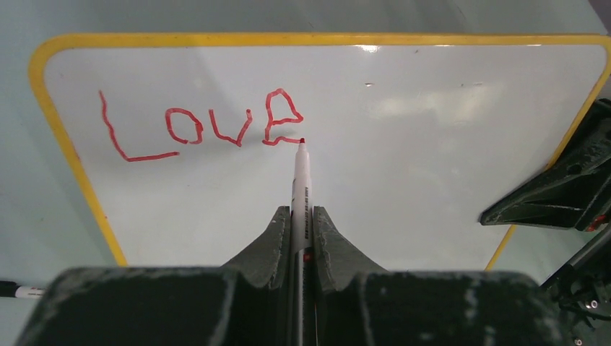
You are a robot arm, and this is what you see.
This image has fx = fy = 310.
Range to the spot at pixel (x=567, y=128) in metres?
about 0.237 m
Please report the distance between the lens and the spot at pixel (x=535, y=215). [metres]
about 0.276 m
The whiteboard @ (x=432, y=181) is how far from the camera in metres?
about 0.244 m
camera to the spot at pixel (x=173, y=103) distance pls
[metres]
about 0.169 m
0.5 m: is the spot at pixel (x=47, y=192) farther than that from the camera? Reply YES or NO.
NO
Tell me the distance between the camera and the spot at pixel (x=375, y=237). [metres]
about 0.271 m
